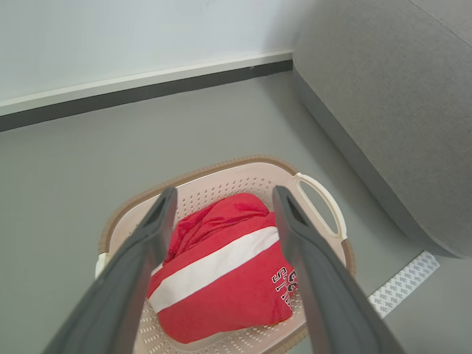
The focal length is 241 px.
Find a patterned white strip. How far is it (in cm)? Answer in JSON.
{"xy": [403, 282], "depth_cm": 42.7}
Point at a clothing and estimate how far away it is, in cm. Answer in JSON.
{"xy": [221, 265], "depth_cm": 32.4}
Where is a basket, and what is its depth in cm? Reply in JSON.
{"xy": [231, 179], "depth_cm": 38.0}
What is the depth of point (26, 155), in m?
0.469
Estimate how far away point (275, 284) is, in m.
0.322
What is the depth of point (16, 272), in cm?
36.1
